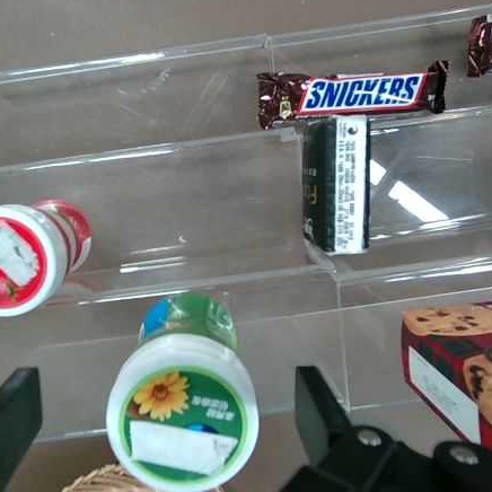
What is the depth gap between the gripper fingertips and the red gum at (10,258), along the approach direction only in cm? 5.5 cm
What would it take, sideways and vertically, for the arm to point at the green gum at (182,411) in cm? Right 0.5 cm, down 1.1 cm
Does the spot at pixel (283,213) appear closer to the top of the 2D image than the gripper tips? Yes
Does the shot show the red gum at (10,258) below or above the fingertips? Above
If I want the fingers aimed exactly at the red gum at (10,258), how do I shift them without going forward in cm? Left 7.9 cm, up 2.9 cm
